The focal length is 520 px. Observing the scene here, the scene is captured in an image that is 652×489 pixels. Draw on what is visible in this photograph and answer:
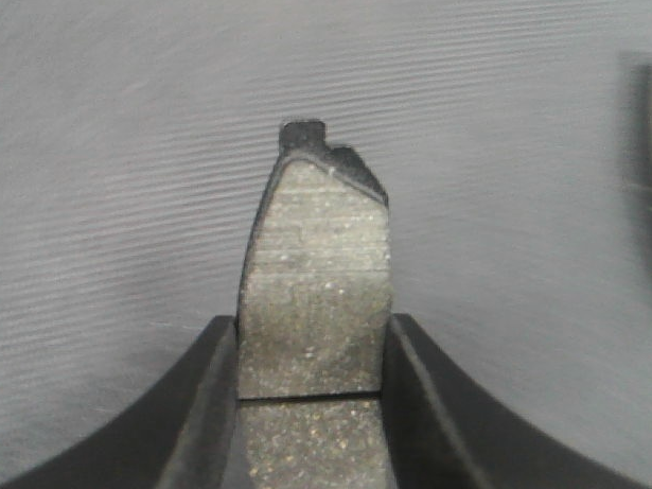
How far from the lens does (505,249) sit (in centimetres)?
18.9

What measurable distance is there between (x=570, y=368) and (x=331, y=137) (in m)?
0.12

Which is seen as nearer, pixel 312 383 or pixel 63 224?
pixel 312 383

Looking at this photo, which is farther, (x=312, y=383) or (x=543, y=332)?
(x=543, y=332)

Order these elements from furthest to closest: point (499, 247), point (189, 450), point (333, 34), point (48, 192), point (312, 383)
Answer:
point (499, 247) → point (333, 34) → point (48, 192) → point (312, 383) → point (189, 450)

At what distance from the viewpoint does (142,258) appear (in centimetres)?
14.9

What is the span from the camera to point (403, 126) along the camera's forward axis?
175mm

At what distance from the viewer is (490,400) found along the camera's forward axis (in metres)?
0.09

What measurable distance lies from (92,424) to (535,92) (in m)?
0.18

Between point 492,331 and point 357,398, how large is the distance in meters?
0.09

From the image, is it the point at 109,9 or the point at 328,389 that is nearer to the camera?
the point at 328,389

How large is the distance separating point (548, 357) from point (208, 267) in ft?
0.42

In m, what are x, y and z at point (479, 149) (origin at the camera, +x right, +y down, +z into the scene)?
(0.054, -0.034, 0.185)

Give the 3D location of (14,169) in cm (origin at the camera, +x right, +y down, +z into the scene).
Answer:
(-8.4, -2.0, 14.0)

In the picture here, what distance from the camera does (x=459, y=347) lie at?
183mm

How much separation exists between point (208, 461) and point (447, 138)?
135 millimetres

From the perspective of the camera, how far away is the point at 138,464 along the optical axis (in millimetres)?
65

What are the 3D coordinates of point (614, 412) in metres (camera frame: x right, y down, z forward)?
(0.110, 0.064, 0.207)

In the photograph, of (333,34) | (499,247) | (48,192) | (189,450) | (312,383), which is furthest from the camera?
(499,247)

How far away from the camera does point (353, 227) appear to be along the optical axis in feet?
0.37

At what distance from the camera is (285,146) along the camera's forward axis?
0.378 feet

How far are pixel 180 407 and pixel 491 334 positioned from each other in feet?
0.44

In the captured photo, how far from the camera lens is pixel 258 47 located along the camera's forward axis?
16.0 cm
